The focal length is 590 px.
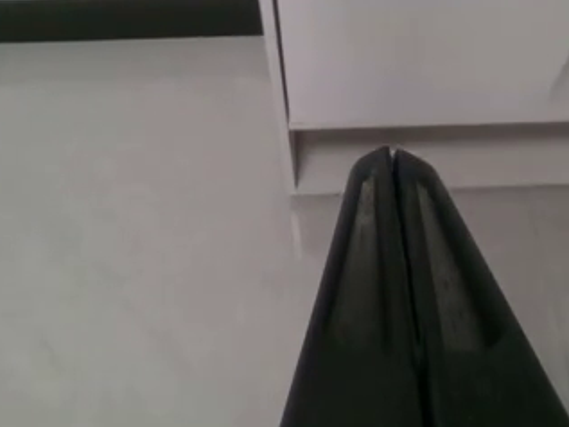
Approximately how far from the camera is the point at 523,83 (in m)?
0.488

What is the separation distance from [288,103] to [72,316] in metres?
0.307

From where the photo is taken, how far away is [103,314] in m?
0.614

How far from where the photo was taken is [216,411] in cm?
56.3

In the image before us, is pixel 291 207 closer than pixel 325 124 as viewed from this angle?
No

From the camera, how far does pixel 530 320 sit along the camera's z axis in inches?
22.85

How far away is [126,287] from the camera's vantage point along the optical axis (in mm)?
626

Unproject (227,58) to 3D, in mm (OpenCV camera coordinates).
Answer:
(-73, -198, 759)

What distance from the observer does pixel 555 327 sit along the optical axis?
577 mm

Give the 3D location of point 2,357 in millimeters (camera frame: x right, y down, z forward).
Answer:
(-268, 138, 600)

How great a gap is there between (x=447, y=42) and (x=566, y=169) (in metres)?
0.287

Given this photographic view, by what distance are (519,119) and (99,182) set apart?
17.88 inches

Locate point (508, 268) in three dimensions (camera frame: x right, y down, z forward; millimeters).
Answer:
(236, 58, 609)

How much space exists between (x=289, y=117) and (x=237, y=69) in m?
0.249

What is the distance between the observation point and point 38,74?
0.762 metres

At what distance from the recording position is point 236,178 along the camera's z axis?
0.678 m

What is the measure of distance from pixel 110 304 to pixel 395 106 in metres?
0.344

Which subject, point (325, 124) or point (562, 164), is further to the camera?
point (562, 164)

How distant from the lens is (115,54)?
2.527 feet

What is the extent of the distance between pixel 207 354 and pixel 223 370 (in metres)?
0.023

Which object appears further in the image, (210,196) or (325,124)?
(210,196)
